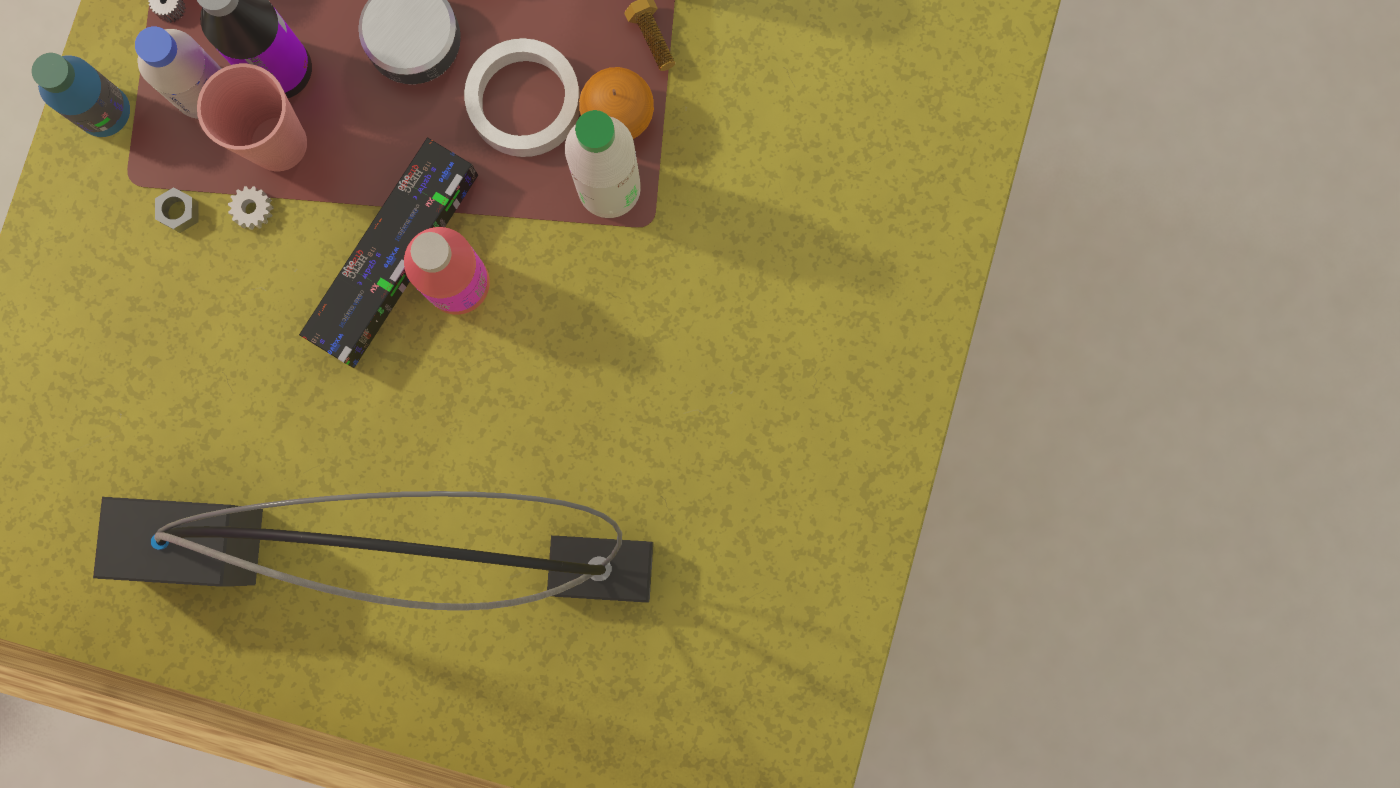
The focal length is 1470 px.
dist the bolt seen at <650, 31> to the cup seen at <250, 116>: 0.36 m
measured depth of the bottle seen at <81, 94>: 1.22 m
the bolt seen at <650, 31> depth value: 1.29 m
pixel <421, 228> camera range: 1.25 m
farther object (pixel <201, 547> | pixel <22, 579>): pixel <22, 579>
closer to viewer pixel <1008, 541> vs pixel <192, 559>: pixel <192, 559>
the cup seen at <250, 116> camera range: 1.28 m
pixel <523, 748> camera depth: 1.24 m
